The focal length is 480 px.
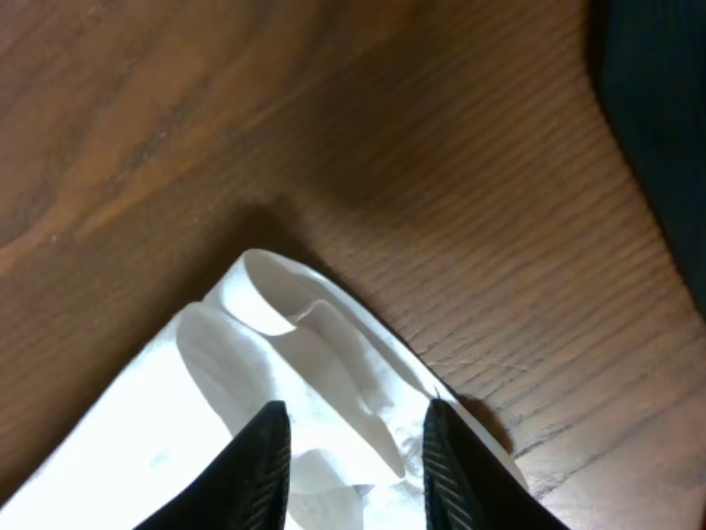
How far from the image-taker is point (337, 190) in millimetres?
166

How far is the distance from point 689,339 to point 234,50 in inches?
7.15

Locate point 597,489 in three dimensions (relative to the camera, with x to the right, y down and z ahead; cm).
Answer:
(8.5, 7.8, 16.4)

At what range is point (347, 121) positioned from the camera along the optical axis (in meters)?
0.163

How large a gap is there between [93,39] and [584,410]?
21.9 cm

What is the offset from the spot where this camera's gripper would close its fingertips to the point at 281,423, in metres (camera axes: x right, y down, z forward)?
(-0.013, -0.006, -0.011)

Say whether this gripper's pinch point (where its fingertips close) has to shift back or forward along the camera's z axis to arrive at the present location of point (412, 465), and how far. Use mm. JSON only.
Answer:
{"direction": "forward", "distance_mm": 71}

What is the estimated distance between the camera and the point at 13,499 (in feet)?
0.622

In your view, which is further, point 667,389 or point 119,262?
point 119,262

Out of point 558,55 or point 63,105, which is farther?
point 63,105

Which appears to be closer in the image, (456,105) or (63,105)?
(456,105)

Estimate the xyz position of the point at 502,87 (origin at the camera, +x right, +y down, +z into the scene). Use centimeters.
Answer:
(4.9, -5.8, 15.5)

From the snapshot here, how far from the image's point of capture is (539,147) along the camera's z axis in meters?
0.155

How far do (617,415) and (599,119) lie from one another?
0.099 m

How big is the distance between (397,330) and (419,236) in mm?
34

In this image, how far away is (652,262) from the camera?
6.05 inches

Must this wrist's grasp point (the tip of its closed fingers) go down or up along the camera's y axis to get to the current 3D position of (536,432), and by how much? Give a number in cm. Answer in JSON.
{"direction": "down", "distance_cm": 2.4}

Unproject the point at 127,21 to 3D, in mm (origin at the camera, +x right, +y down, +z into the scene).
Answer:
(-81, -88, 171)

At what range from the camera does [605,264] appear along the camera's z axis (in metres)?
0.156

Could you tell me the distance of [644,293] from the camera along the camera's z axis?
155 millimetres

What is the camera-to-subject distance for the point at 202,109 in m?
0.170

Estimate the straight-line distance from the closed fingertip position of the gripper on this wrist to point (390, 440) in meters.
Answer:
0.074

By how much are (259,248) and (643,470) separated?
0.504 feet

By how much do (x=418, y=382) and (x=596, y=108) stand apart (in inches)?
4.25

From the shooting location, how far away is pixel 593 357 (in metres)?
0.159
